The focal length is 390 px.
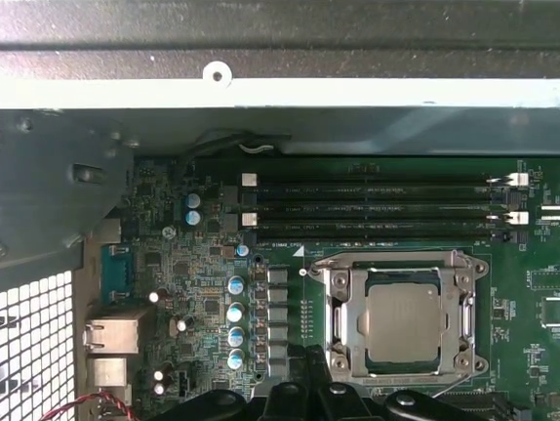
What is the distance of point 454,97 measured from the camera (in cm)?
6.8

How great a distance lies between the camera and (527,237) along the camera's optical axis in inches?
8.63

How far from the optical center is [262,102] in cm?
6.8

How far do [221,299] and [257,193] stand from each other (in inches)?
2.45

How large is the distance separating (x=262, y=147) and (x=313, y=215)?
0.156 ft

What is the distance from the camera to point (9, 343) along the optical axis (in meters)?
0.137

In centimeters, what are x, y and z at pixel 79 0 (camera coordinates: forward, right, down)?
(6.5, -3.4, -3.6)

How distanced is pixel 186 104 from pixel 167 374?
0.181m

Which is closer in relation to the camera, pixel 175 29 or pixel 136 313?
pixel 175 29

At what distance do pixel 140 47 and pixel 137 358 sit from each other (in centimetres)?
18.1

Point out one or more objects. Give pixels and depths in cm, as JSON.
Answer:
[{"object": "cpu cover", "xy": [344, 321], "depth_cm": 21.0}, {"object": "case wall", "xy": [281, 105], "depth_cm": 6.8}]

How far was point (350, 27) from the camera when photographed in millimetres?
66

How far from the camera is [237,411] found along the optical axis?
9.8cm

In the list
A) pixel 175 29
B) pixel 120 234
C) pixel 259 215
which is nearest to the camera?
pixel 175 29

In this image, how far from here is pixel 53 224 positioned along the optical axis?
0.412 ft

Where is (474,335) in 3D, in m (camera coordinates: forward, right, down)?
(0.214, 0.109, 0.070)

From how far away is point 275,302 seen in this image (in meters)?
0.212

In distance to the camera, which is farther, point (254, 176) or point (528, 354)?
point (528, 354)
